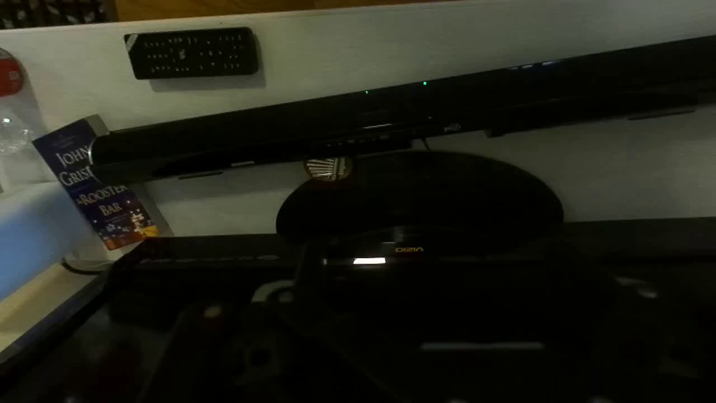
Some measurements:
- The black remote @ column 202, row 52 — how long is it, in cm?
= 16.2
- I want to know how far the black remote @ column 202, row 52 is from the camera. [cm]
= 50.6
